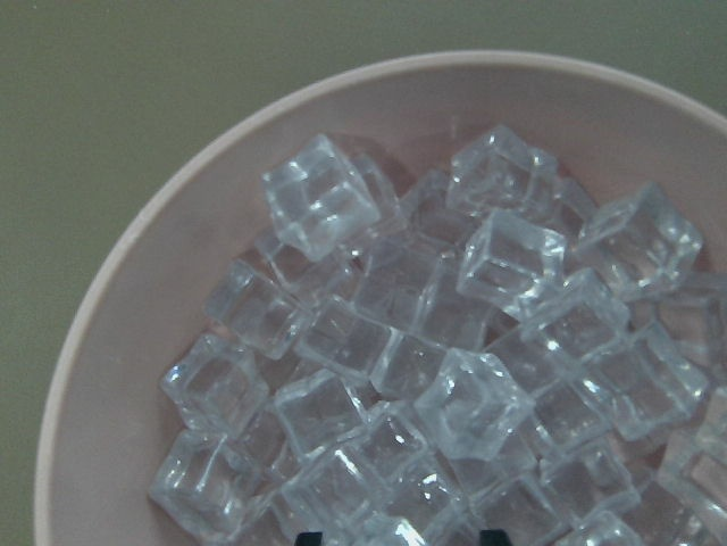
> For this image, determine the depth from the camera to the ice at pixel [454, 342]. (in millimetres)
about 161 millimetres
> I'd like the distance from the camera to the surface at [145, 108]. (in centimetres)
about 22.8 centimetres
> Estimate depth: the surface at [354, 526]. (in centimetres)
about 15.7 centimetres
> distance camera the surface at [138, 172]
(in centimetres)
about 22.6 centimetres
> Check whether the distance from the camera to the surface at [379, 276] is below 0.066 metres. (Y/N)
N
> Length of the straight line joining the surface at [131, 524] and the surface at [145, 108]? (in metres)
about 0.167 metres
